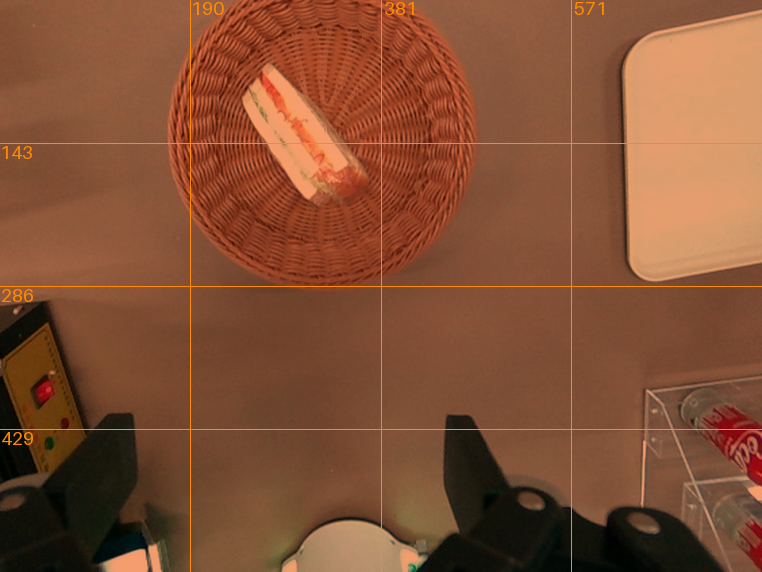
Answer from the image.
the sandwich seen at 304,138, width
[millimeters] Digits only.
56

